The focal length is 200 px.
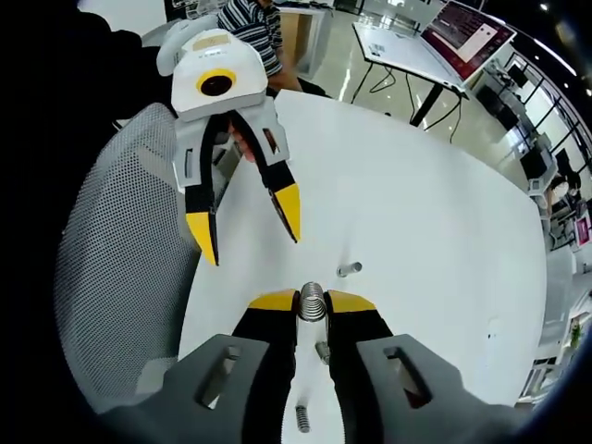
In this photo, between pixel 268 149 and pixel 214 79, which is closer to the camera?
pixel 214 79

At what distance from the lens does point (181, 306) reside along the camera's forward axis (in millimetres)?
243

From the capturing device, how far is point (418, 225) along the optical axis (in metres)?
0.31

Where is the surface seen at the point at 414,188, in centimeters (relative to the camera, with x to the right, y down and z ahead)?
(22.1, -5.3, 34.0)

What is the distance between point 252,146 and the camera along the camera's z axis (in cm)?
15.8

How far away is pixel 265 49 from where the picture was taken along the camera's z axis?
1.581ft

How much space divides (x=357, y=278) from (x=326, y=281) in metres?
0.04

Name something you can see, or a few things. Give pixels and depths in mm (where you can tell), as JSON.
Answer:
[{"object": "spring", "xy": [313, 303]}, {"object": "counter", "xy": [416, 231], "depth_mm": 303}]

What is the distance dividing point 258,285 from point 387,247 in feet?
0.66

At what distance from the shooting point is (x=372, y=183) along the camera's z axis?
33.1 cm

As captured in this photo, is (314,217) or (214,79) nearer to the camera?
(214,79)

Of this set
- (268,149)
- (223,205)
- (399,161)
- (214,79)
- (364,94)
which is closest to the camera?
(214,79)

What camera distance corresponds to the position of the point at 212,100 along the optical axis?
109 millimetres

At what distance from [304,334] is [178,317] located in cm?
20.0

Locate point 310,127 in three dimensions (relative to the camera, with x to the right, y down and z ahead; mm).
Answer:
(16, -180, 373)

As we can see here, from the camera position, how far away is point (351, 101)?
4.931 feet

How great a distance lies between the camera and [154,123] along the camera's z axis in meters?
0.16

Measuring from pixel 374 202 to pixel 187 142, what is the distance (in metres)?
0.28
